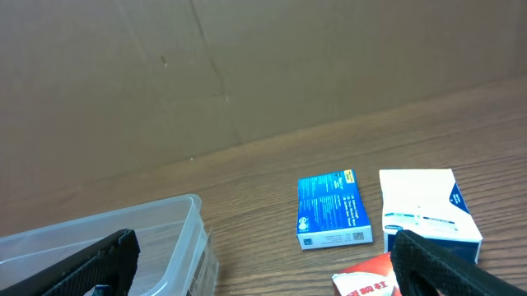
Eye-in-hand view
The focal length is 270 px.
**How far left/right must the TCP travel to sit in line with the container at (165, 221)?**
Left by 116 mm.

**What distance along the pointing axis separates the jaws from the container at (165, 221)?**
Roughly 181 mm.

